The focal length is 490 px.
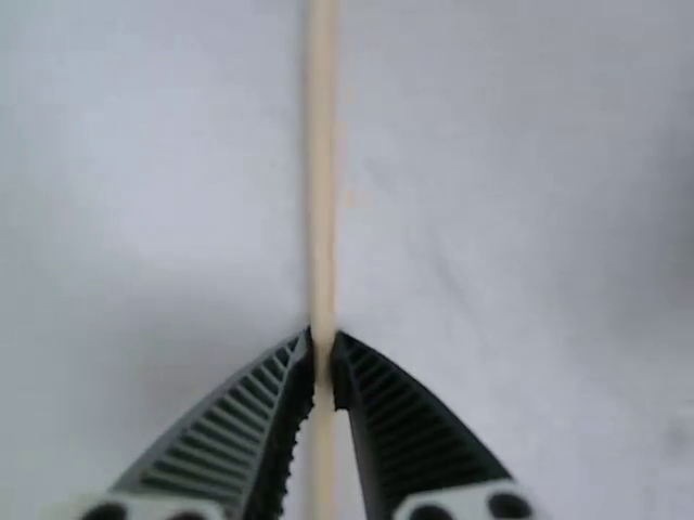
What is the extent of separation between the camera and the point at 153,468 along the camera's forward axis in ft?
0.286

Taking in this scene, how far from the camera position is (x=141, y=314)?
0.135 m

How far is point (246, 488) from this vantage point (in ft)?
0.274

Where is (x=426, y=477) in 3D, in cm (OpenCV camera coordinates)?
(1.6, 3.9, 8.8)

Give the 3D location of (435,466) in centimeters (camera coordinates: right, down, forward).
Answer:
(1.8, 3.8, 9.0)

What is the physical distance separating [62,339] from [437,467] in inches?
4.18

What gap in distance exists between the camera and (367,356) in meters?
0.118

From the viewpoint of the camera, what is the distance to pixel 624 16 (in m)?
0.103

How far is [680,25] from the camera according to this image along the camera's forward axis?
0.341 ft

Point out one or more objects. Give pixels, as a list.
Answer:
- wooden chopstick (322, 163)

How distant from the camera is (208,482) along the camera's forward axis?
0.279ft

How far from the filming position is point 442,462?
0.090m

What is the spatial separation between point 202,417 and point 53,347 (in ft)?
0.220
